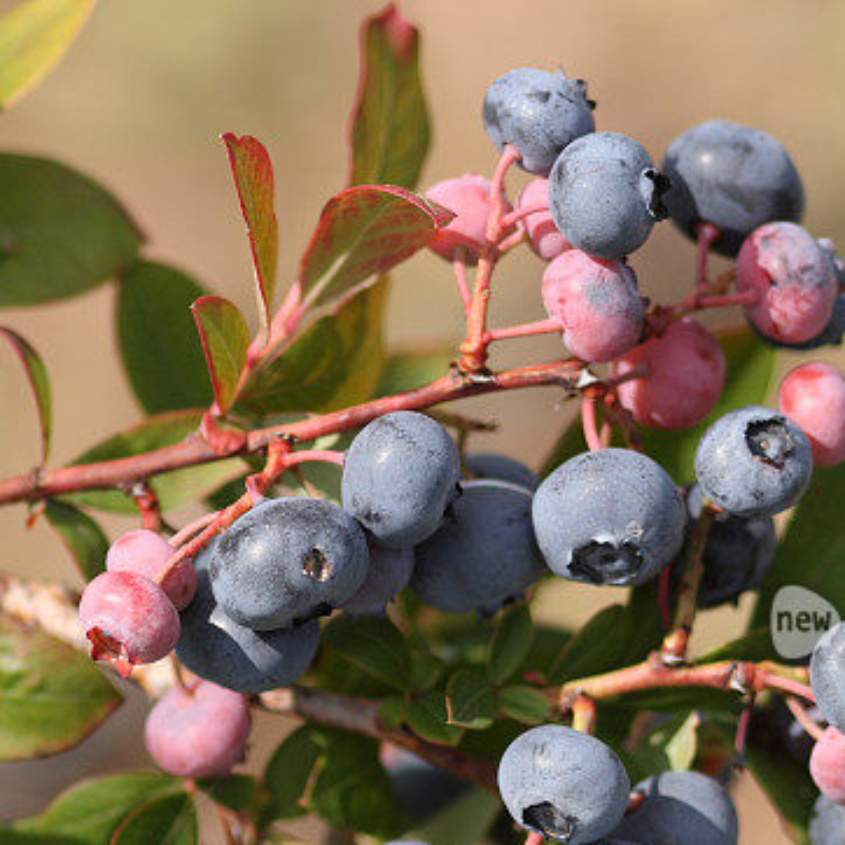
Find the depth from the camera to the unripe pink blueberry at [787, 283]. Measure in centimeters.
19.2 centimeters
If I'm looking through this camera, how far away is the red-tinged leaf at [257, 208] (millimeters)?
184 millimeters
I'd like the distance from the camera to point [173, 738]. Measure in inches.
8.2 inches
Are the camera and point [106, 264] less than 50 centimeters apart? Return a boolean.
true
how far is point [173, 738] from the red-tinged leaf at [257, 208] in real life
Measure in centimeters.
5.1 centimeters
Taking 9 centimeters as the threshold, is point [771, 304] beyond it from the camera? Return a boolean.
true
